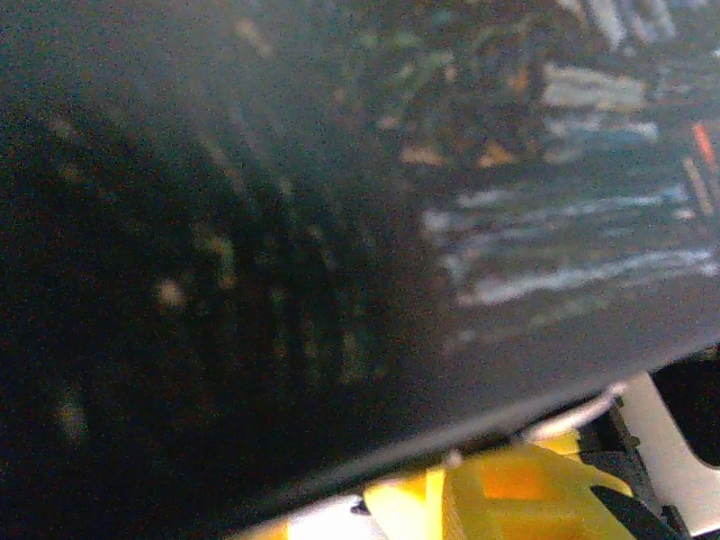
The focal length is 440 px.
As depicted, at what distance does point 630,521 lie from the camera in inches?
2.16

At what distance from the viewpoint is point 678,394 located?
0.133 m

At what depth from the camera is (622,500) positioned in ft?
0.191

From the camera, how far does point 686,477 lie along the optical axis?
13.3cm

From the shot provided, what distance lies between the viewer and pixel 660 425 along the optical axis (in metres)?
0.138

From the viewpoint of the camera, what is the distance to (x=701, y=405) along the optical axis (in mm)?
128

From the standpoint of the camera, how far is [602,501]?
5.8 cm

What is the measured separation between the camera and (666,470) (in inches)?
5.36

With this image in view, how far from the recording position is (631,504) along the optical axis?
5.7cm
